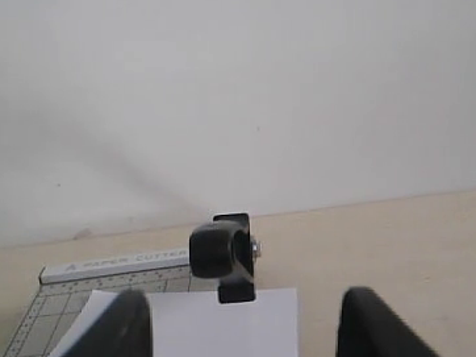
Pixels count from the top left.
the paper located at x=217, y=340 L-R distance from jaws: left: 17 millimeters
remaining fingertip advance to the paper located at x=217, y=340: 283 millimeters
